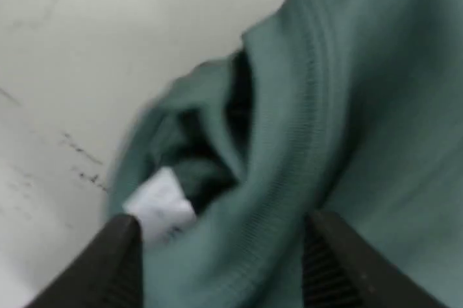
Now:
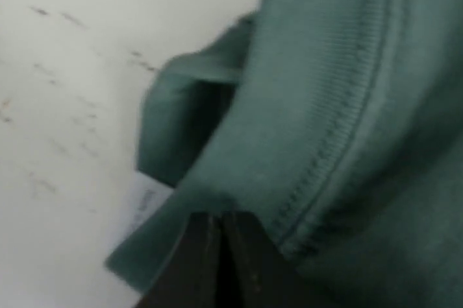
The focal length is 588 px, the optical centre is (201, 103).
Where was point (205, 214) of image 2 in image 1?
on the gripper
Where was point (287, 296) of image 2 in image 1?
on the gripper
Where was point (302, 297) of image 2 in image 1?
on the gripper
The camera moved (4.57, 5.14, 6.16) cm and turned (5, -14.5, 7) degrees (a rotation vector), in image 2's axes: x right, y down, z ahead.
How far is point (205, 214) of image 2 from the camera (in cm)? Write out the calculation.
Same point in image 1: it moves with the camera, so can't triangulate
Depth ≈ 11.2 cm
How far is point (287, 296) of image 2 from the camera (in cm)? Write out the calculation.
Same point in image 1: it moves with the camera, so can't triangulate
Depth ≈ 8.3 cm
